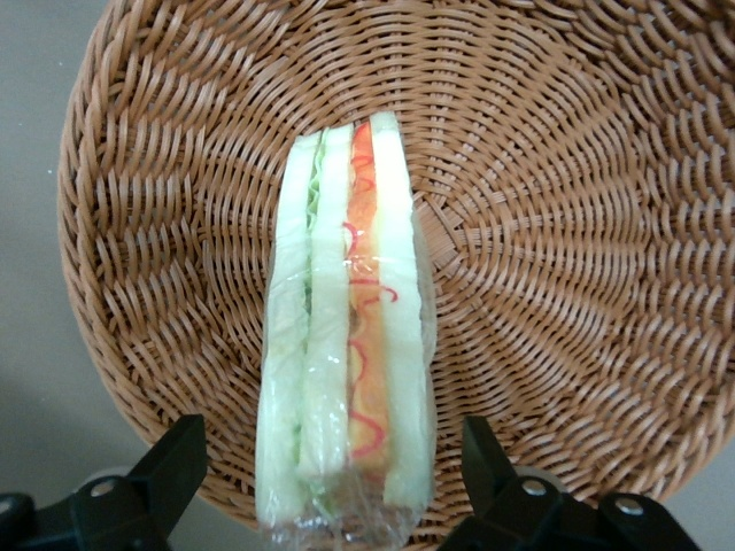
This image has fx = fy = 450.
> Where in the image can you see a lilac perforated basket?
No lilac perforated basket in view, so I can't say.
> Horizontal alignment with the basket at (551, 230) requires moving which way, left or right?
Right
